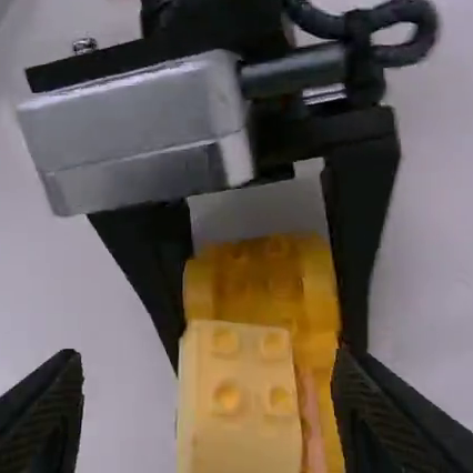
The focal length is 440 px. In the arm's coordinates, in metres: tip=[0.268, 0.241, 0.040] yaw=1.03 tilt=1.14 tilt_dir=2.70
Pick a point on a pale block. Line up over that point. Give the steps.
Pale block: at (239, 395)
Spot straight below the gripper: (236, 410)
Gap right in the picture ≈ 0.000 m
Gap up in the picture ≈ 0.004 m
Picture right, in the arm's axes = (cos(yaw), sin(yaw)) = (cos(1.03), sin(1.03)) = (0.515, 0.857)
Picture up, in the arm's axes = (-sin(yaw), cos(yaw)) = (-0.857, 0.515)
Move = gap right × picture right + gap up × picture up = 0.000 × (0.515, 0.857) + 0.004 × (-0.857, 0.515) = (-0.003, 0.002) m
Goal = tip + move = (0.268, 0.241) + (-0.003, 0.002) = (0.265, 0.243) m
Distance to move = √((-0.003)² + 0.002²) = 0.004 m
Lined up before moving (within 0.02 m)? 0.004 < 0.02, so yes
